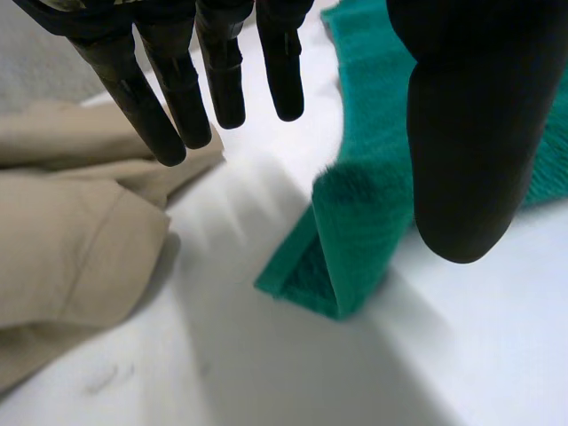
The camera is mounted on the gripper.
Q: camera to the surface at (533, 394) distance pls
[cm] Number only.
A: 12.3
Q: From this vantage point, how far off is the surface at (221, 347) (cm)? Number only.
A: 17.0
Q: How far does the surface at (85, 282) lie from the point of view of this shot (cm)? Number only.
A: 18.0
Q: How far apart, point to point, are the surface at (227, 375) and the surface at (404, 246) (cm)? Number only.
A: 10.5
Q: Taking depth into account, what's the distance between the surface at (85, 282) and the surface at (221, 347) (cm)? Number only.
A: 7.9
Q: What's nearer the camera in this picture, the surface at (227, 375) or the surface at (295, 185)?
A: surface at (227, 375)
